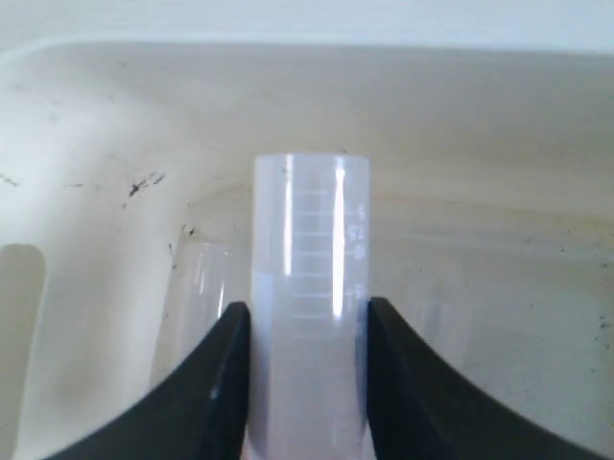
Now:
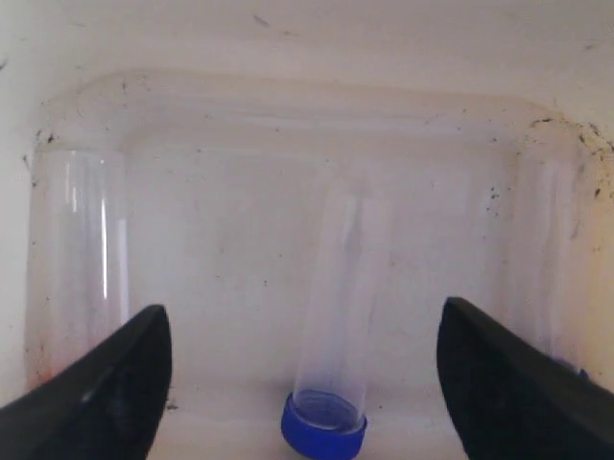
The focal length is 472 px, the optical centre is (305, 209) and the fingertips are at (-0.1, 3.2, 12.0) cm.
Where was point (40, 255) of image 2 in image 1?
[170, 326]
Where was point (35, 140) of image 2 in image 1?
[180, 232]
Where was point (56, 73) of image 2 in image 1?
[202, 182]
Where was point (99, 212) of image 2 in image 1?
[218, 295]
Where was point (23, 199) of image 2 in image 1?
[164, 279]
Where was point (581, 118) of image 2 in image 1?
out of view
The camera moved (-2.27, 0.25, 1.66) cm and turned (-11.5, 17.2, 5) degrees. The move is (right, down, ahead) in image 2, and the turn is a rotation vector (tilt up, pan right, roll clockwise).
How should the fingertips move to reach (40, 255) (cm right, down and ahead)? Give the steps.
Match in image 1: (170, 326)
Lens distortion: small, but the point shifts too little to triangulate reliably
Depth ≈ 19.1 cm
Right of the camera = (x - centre x) * depth / focal length = (40 - 305) * 19.1 / 472 = -10.7 cm
Down from the camera = (y - centre y) * depth / focal length = (255 - 209) * 19.1 / 472 = 1.9 cm
Offset = (right, down, depth) - fingertips = (-10.7, 1.9, 19.1) - (-0.1, 3.2, 12.0) = (-10.6, -1.3, 7.1) cm
Would closing now pinch that exact spot? no
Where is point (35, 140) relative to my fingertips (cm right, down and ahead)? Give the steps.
Match in image 1: (180, 232)
Lens distortion: small, but the point shifts too little to triangulate reliably
Depth ≈ 18.7 cm
Right of the camera = (x - centre x) * depth / focal length = (35 - 305) * 18.7 / 472 = -10.7 cm
Down from the camera = (y - centre y) * depth / focal length = (140 - 209) * 18.7 / 472 = -2.7 cm
Offset = (right, down, depth) - fingertips = (-10.7, -2.7, 18.7) - (-0.1, 3.2, 12.0) = (-10.6, -5.9, 6.7) cm
Would closing now pinch that exact spot? no
